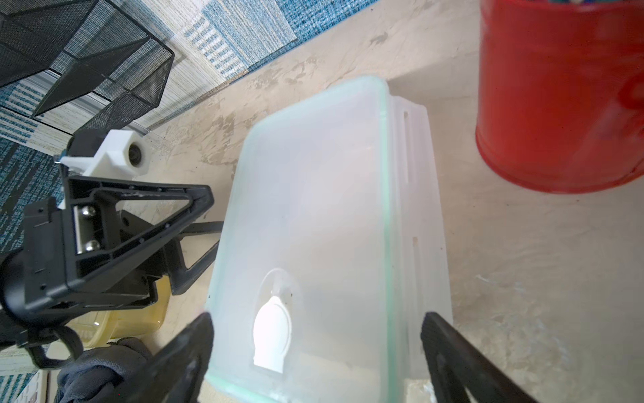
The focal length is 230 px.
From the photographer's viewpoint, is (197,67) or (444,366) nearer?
(444,366)

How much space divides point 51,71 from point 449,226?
850 mm

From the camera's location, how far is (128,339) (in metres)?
0.309

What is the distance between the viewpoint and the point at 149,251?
0.149 meters

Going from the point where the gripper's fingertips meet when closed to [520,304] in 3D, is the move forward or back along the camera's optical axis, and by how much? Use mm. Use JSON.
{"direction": "forward", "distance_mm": 38}

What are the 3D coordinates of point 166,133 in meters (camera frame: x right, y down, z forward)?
(-0.386, -0.156, 0.576)

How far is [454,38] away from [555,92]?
0.177 metres

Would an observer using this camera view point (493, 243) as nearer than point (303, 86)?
Yes

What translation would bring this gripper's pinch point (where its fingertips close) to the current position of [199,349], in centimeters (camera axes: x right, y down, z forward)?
(-4.5, 0.2, -1.0)

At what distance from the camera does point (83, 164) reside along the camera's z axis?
187 millimetres

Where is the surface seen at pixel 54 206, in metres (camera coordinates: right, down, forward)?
(-0.176, 0.004, 0.150)

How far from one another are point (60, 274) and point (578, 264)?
29.3cm

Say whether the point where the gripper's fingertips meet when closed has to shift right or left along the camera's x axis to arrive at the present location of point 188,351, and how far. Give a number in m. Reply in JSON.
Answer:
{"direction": "left", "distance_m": 0.045}

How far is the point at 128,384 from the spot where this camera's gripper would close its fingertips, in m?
0.062

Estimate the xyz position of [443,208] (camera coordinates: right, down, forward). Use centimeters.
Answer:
(9.5, 0.6, 17.2)

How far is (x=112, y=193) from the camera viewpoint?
153mm

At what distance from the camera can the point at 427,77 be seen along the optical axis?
221 millimetres

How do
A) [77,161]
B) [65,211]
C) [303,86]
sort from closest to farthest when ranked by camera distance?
[65,211] → [77,161] → [303,86]

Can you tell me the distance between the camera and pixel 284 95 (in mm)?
345

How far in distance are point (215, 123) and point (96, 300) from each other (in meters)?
0.358

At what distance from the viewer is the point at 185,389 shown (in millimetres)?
80

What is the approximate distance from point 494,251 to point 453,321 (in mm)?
50

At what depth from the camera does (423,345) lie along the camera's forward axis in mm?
95

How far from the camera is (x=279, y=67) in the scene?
14.98 inches

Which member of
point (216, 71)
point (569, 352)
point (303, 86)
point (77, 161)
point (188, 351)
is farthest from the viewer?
point (216, 71)

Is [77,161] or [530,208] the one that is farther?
[77,161]

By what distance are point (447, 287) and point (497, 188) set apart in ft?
0.242
